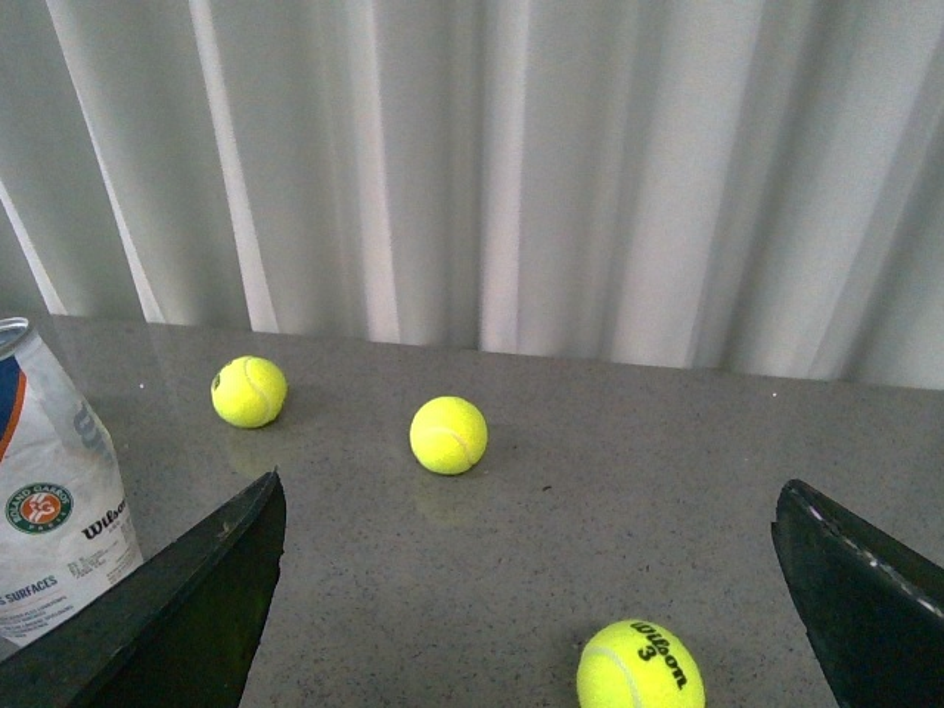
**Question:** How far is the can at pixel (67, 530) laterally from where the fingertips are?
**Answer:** Left: 20.5 cm.

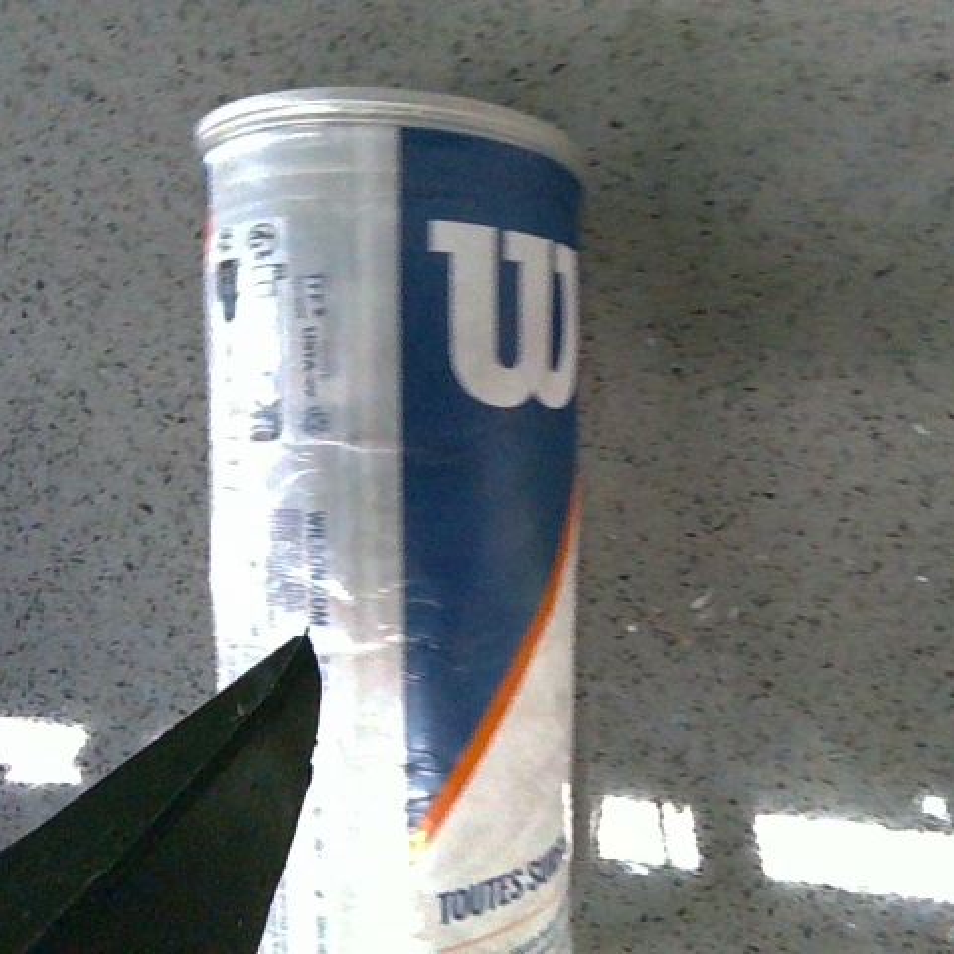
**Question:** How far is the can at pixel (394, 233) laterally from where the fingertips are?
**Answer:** Left: 3.5 cm.

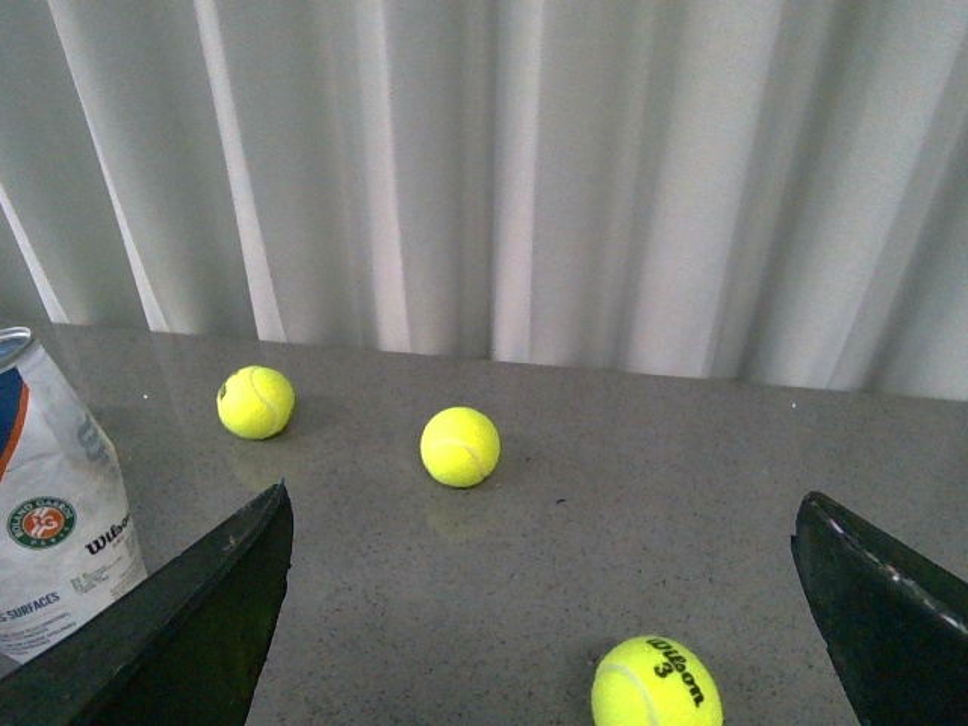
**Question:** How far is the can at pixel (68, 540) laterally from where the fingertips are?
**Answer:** Left: 20.4 cm.

